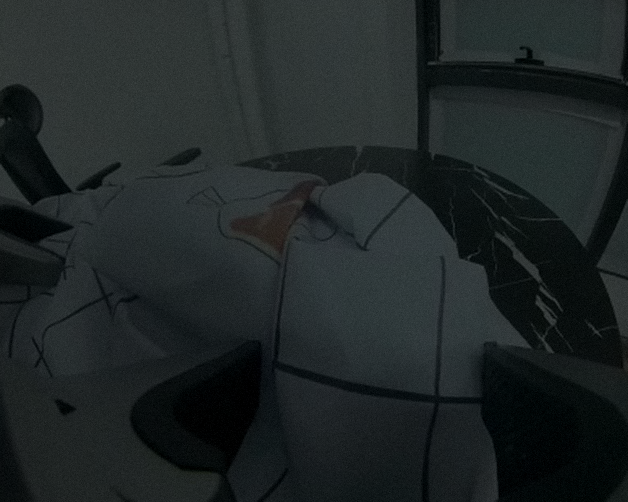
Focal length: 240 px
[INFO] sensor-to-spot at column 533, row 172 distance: 29.4 inches
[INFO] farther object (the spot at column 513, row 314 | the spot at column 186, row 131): The spot at column 186, row 131
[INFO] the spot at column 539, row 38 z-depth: 17.6 inches
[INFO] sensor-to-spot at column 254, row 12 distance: 34.2 inches
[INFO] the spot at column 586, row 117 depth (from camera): 18.4 inches
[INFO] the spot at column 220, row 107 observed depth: 51.9 inches
